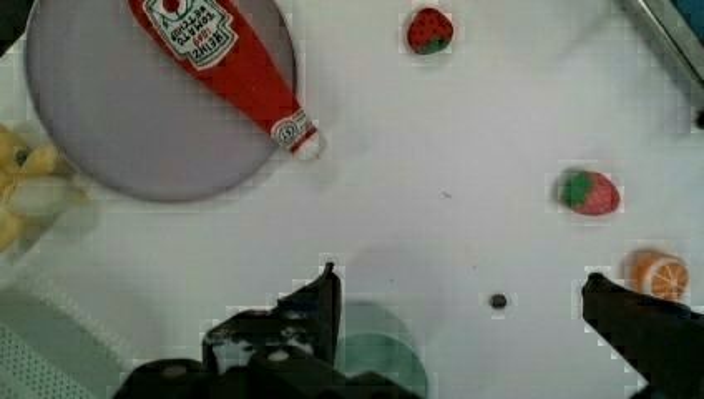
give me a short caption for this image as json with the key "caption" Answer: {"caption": "a gripper above a white table with toy fruit and a ketchup bottle on a plate"}
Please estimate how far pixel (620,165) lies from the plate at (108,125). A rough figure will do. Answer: 0.48 m
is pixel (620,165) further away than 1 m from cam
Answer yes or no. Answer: no
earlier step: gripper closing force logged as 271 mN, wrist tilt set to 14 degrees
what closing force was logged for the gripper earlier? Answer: 271 mN
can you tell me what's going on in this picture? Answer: a robot gripper's black fingers reach over a white table with toy food, a plate with a bottle on it, a greenish cup-like thing and a yellow plush toy at the left edge.
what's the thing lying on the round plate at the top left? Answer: a red ketchup bottle
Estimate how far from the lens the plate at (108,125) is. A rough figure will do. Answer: 0.47 m
